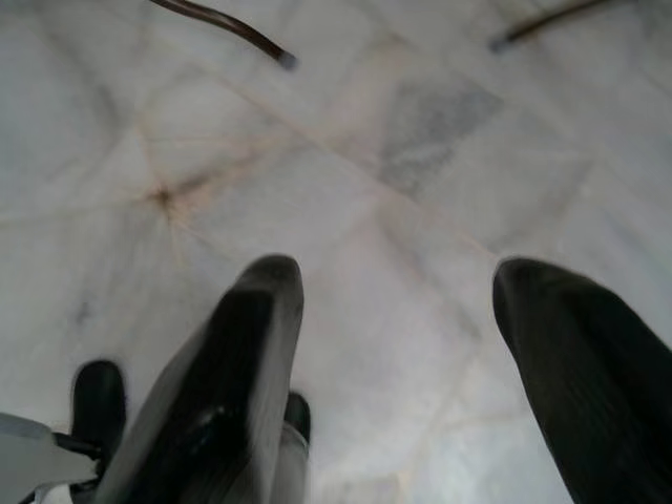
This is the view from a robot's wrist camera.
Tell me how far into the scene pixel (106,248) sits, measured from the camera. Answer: ~0.643 m
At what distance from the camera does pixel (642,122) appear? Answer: ~0.810 m
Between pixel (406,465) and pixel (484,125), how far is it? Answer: ~0.557 m
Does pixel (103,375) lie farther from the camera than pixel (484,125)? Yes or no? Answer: no
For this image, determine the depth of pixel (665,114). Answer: ~0.816 m
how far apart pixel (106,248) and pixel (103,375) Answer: ~0.205 m
